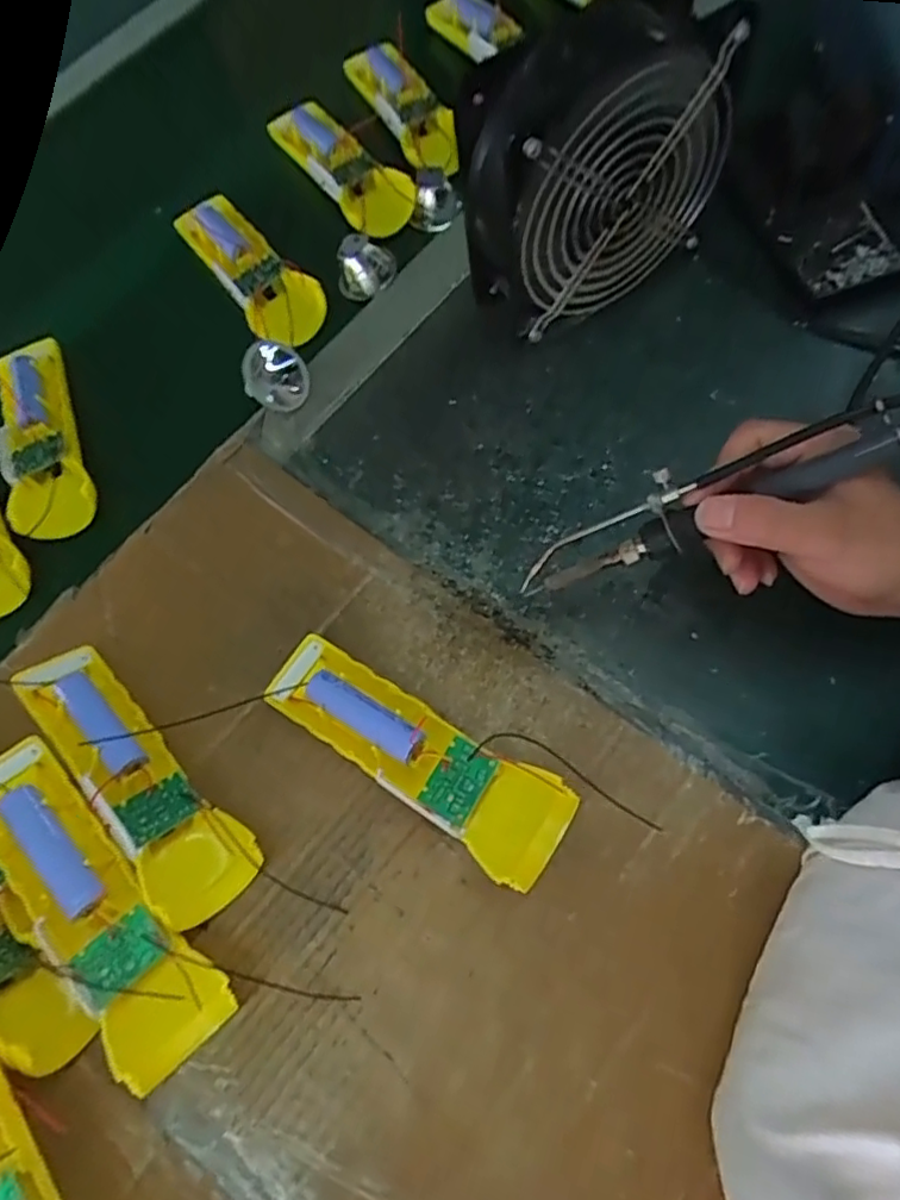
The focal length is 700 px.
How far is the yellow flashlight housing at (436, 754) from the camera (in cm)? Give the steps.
Edges: (292, 652), (554, 854)
Real size ≈ 16.1 cm
Apparent size = √((554 - 292)² + (854 - 652)²) = 331 px
Depth = focal length × real size / apparent size = 700 × 16.1 / 331 = 34.0 cm
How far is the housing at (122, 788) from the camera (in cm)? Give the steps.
Edges: (61, 654), (224, 909)
Real size ≈ 14.9 cm
Apparent size = √((224 - 61)² + (909 - 654)²) = 303 px
Depth = focal length × real size / apparent size = 700 × 14.9 / 303 = 34.4 cm
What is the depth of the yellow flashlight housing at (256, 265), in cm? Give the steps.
Edges: (204, 199), (310, 340)
Real size ≈ 11.9 cm
Apparent size = √((310 - 204)² + (340 - 199)²) = 176 px
Depth = focal length × real size / apparent size = 700 × 11.9 / 176 = 47.3 cm
